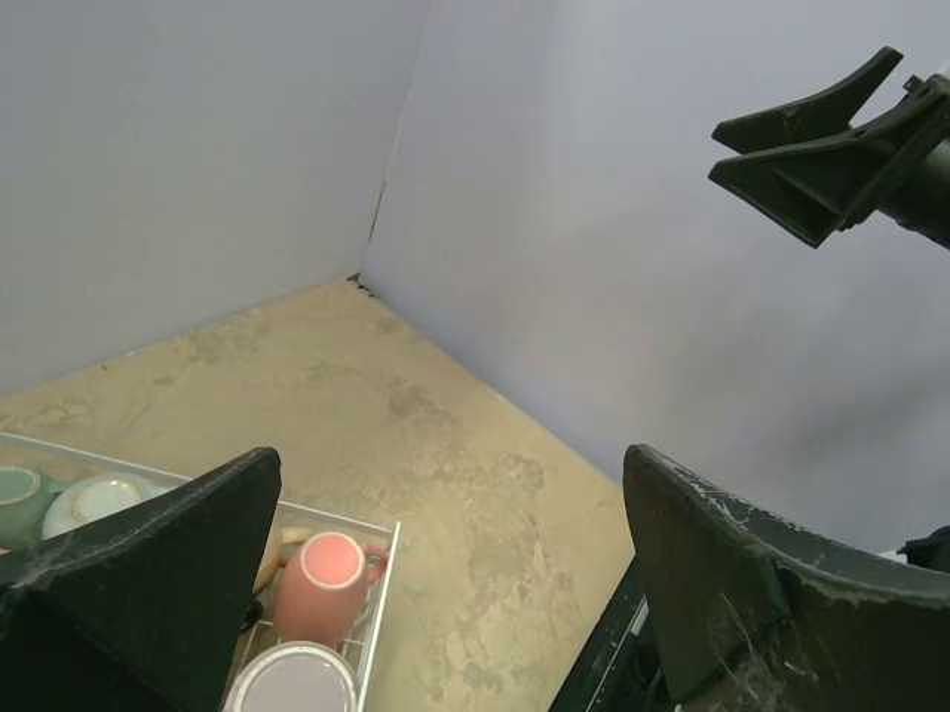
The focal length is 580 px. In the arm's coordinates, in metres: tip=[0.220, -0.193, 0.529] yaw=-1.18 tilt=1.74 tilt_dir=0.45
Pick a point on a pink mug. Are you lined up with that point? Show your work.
Pink mug: at (328, 579)
Where the gripper would land, going straight down: below the image
Error right in the image: about -0.001 m
Error up in the image: about 0.181 m
Image right, in the arm's axes = (cos(yaw), sin(yaw)) = (cos(-1.18), sin(-1.18)) = (0.381, -0.925)
Image up, in the arm's axes = (-sin(yaw), cos(yaw)) = (0.925, 0.381)
Move = error right * image right + error up * image up = -0.001 * (0.381, -0.925) + 0.181 * (0.925, 0.381) = (0.167, 0.070) m
New position = tip + move = (0.220, -0.193) + (0.167, 0.070) = (0.387, -0.123) m
Length of the move = sqrt(0.167^2 + 0.070^2) = 0.181 m
Lined up (within 0.02 m)? 0.181 >= 0.02, so no
